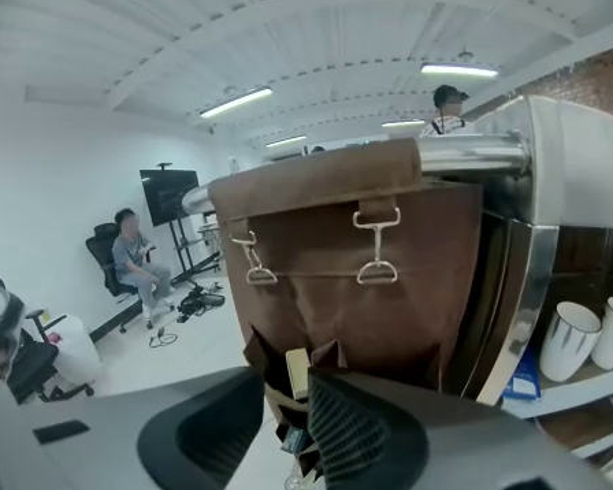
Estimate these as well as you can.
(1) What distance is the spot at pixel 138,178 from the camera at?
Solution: 2.27 metres
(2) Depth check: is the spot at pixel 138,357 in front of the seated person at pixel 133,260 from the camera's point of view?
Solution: yes
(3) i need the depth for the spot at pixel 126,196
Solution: 2.09 metres
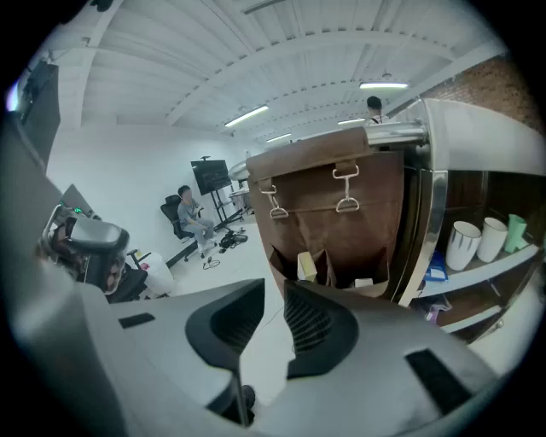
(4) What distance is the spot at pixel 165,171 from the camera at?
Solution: 2.04 metres
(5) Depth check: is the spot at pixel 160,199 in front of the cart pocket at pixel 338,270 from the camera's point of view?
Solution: no
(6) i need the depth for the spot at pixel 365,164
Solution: 0.14 metres
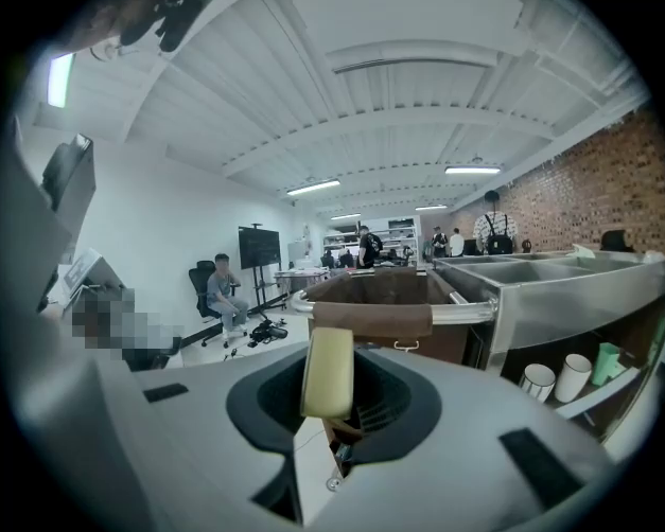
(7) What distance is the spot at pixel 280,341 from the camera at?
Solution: 2.08 metres
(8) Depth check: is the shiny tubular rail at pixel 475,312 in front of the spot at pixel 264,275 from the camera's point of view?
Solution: yes
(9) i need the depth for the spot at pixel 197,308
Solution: 1.96 metres
